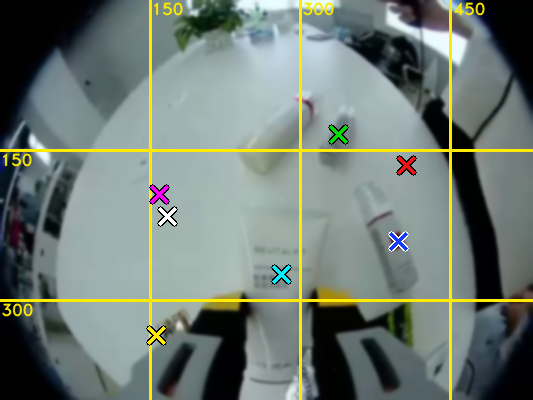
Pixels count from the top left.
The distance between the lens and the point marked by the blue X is 14.4 centimetres.
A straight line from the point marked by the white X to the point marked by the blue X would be 29.0 centimetres long.
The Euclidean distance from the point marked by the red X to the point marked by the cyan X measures 25.1 centimetres.
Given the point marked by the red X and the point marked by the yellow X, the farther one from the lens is the point marked by the red X.
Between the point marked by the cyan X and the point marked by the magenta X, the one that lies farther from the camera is the point marked by the magenta X.
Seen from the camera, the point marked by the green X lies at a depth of 20.6 centimetres.
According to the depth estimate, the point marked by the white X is 21.9 centimetres from the camera.
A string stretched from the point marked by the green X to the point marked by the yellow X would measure 36.9 centimetres.
